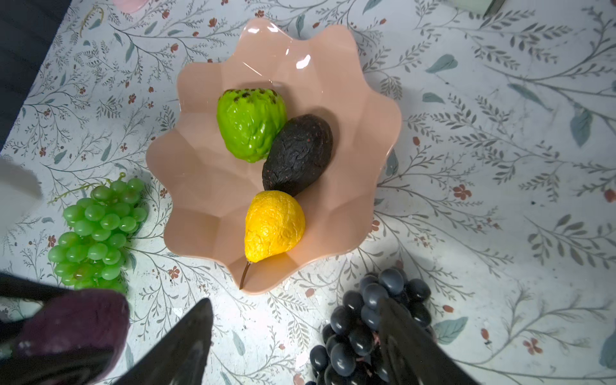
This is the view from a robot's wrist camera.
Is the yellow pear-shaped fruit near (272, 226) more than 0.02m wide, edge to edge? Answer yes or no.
Yes
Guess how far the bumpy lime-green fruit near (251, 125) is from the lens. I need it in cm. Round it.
~21cm
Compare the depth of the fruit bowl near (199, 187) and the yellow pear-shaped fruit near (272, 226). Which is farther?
The fruit bowl
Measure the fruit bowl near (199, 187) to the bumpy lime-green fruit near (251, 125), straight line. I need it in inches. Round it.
~4in
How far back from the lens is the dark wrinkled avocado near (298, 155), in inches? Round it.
~8in
